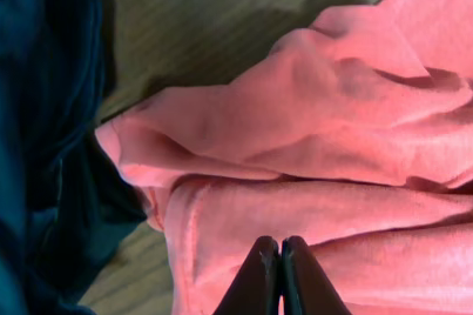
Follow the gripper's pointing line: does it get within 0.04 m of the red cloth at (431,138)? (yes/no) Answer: no
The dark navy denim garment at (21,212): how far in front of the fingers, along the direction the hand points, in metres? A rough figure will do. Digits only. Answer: 0.04
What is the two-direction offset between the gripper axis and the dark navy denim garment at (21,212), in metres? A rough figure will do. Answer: left by 0.10, then down by 0.02
